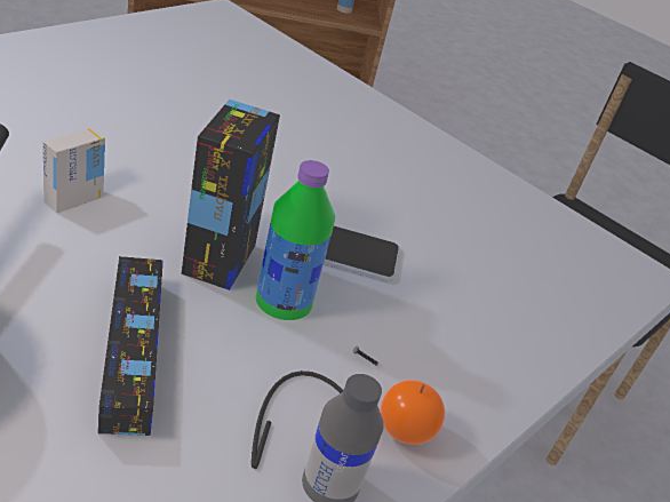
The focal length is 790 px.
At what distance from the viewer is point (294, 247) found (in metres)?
0.815

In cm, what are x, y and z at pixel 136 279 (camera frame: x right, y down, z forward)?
(-20.7, 3.0, 81.9)

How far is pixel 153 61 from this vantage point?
1.298 meters

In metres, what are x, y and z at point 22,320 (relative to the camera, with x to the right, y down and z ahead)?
(-0.317, 0.071, 0.792)

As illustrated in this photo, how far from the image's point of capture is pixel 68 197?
0.936 metres

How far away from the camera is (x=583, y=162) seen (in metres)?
2.122

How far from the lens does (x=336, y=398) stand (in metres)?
0.658

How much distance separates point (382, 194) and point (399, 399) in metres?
0.433

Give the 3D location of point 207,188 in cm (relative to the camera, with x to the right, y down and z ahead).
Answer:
(-13.3, -6.5, 82.2)

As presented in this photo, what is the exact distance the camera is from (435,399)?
753 millimetres

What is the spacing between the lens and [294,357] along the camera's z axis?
0.834 m

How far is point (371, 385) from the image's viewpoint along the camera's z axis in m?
0.644

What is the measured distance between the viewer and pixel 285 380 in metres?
0.801
